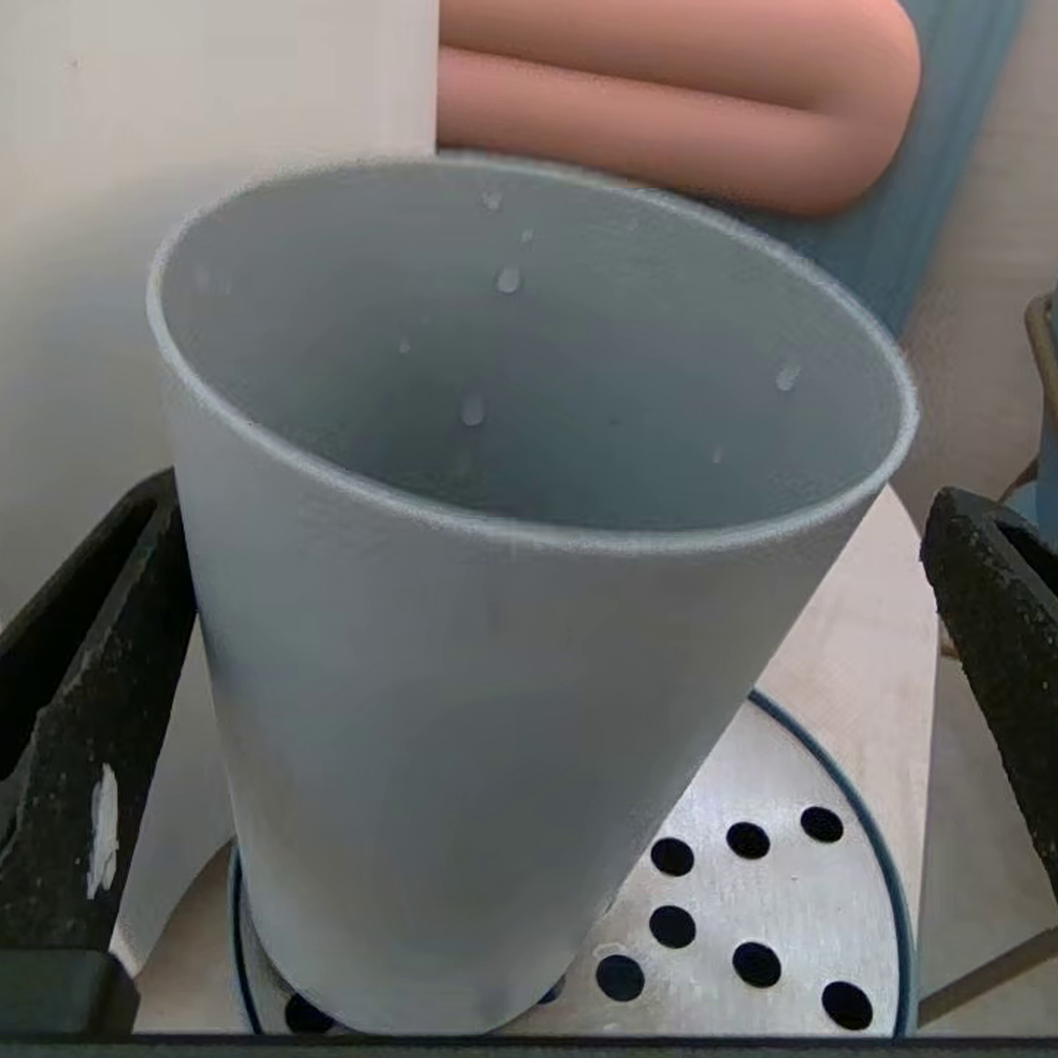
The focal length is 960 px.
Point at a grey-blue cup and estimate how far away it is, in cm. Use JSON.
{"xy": [541, 409], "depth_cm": 14.4}
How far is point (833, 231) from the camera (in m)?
1.025
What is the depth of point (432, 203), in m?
0.120
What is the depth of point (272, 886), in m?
0.136
